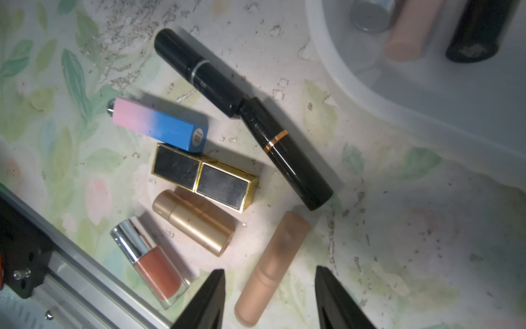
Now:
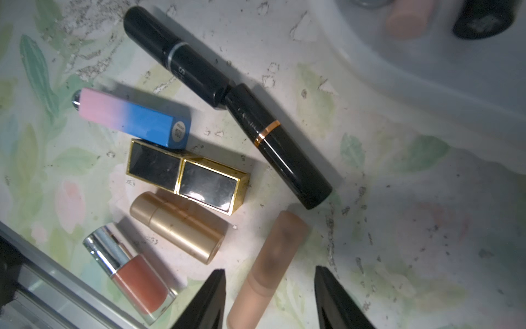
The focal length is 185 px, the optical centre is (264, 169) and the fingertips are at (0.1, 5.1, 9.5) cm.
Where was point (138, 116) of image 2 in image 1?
[163, 123]
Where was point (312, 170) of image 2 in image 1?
[315, 175]
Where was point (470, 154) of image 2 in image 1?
[461, 165]
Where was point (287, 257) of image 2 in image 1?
[290, 254]
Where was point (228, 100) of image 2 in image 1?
[243, 111]
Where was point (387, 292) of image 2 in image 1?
[382, 291]
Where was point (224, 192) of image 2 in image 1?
[237, 192]
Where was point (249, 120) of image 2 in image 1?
[261, 129]
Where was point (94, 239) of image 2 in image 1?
[120, 230]
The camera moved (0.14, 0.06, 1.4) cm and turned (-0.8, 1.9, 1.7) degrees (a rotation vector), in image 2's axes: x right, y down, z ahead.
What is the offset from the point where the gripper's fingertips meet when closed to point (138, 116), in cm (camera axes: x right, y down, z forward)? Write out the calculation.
In image 1: (163, 123)
Lens distortion: small
Without the rotation = (163, 123) rotated by (0.8, -1.9, -1.7) degrees = (153, 123)
Disparity in x = 153 - 138 = 15 px
Pixels from centre = 153 - 264 = -111 px
Depth = (focal length * move right - pixels from centre * move ahead) / disparity = (185 * 0.14 - (-111) * 1.4) / 15 = (25.9 - (-155.4)) / 15 = 181.3 / 15 = 12.1 cm
Right of the camera ~ -8.3 cm
Down from the camera ~ -3.2 cm
From the fingertips = (right, down, depth) - fingertips = (-8.3, -3.2, 12.1) - (0.1, 5.1, 9.5) = (-8.4, -8.3, 2.6) cm
Would closing now pinch that exact spot? no
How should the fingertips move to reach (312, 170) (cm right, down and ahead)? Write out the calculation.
In image 1: (315, 175)
Lens distortion: small
Without the rotation = (315, 175) rotated by (0.8, -1.9, -1.7) degrees = (309, 171)
Disparity in x = 309 - 312 = -3 px, too small to triangulate
Estimated depth ~ 10.7 cm
Right of the camera = (x - centre x) * depth / focal length = (312 - 264) * 10.7 / 185 = 2.8 cm
Down from the camera = (y - centre y) * depth / focal length = (170 - 169) * 10.7 / 185 = 0.1 cm
From the fingertips = (right, down, depth) - fingertips = (2.8, 0.1, 10.7) - (0.1, 5.1, 9.5) = (2.7, -5.0, 1.2) cm
Would closing now pinch that exact spot? no
